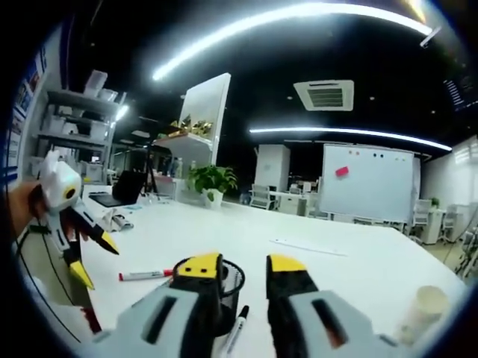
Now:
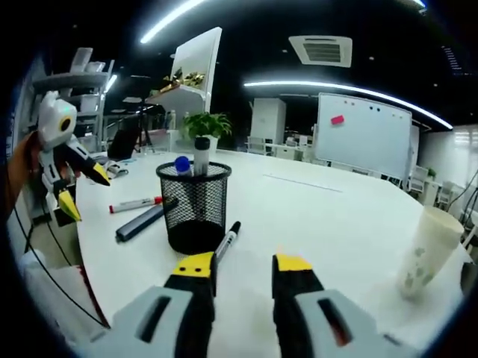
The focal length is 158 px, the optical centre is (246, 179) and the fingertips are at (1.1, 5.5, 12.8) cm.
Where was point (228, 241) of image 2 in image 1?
[239, 327]
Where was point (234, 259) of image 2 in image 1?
[245, 341]
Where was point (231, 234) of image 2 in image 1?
[242, 320]
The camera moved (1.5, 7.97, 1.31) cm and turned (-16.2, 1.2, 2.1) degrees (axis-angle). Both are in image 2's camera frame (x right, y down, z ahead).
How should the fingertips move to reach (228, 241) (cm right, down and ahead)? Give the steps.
Match in image 1: (239, 327)
Lens distortion: too large to triangulate
Estimated depth ≈ 18.1 cm
Right of the camera ≈ -2.1 cm
Down from the camera ≈ 7.6 cm
From the fingertips = (right, down, depth) - fingertips = (-2.1, 7.6, 18.1) - (1.1, 5.5, 12.8) = (-3.2, 2.1, 5.3) cm
Between the fingers? no
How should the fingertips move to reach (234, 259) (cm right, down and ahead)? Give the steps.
Match in image 1: (245, 341)
Lens distortion: too large to triangulate
Estimated depth ≈ 16.5 cm
Right of the camera ≈ -1.3 cm
Down from the camera ≈ 9.4 cm
From the fingertips = (right, down, depth) - fingertips = (-1.3, 9.4, 16.5) - (1.1, 5.5, 12.8) = (-2.4, 3.9, 3.7) cm
Between the fingers? no
